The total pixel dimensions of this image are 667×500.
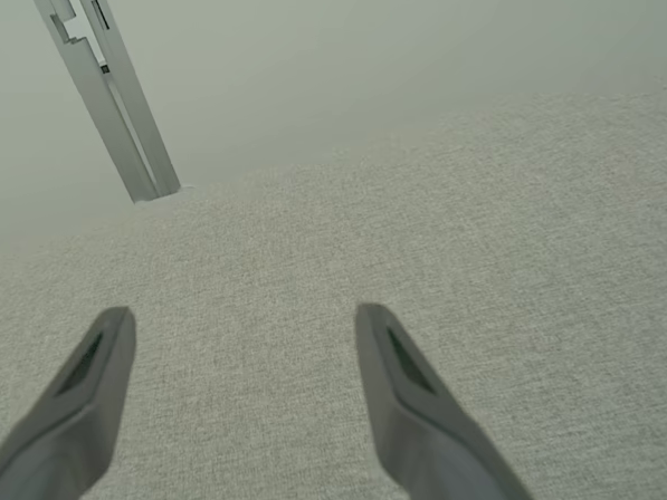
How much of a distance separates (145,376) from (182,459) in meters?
0.058

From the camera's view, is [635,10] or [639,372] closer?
[639,372]

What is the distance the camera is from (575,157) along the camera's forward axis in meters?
0.366

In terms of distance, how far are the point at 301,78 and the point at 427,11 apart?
0.167m

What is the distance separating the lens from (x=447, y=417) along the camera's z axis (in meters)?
0.083

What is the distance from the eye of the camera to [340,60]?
0.723 metres

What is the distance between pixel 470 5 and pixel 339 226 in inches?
19.29

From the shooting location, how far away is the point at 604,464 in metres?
0.203

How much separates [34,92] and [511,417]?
69.3cm

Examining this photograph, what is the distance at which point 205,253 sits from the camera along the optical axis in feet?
1.145

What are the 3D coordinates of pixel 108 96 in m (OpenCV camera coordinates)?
(-0.292, -0.202, 0.691)

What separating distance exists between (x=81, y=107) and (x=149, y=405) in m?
0.570

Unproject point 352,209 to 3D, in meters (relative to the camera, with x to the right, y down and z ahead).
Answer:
(0.011, -0.025, 0.361)

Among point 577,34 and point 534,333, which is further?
point 577,34

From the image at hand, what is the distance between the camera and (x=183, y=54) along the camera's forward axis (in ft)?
2.236

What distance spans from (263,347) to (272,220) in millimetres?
122

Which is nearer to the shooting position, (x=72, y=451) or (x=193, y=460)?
(x=72, y=451)

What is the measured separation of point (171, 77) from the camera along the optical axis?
695 millimetres

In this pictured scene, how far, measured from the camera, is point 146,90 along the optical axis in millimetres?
697

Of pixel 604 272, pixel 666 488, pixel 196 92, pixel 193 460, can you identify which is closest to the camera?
pixel 666 488

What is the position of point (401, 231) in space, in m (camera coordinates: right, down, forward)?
(0.037, -0.010, 0.328)

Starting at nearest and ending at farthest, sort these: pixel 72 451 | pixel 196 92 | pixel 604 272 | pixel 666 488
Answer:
pixel 72 451 < pixel 666 488 < pixel 604 272 < pixel 196 92

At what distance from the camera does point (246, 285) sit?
31.3 cm
